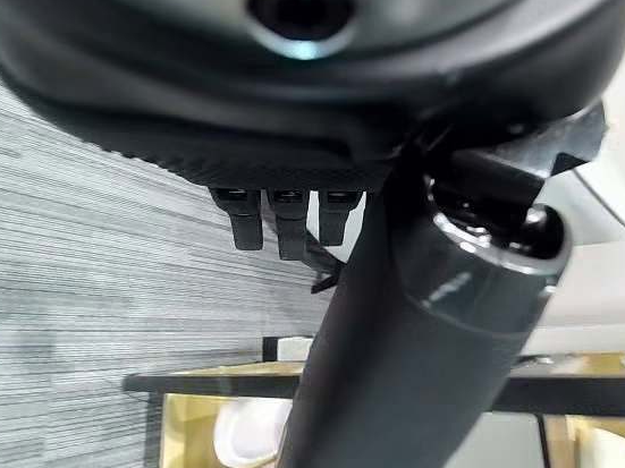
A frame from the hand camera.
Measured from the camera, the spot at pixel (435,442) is 2.4 inches away.
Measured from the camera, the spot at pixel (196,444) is 20.7 inches away.
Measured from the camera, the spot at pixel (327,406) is 2.6 inches away.
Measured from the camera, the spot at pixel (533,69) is 1.8 inches away.
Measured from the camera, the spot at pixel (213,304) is 27.4 inches away.
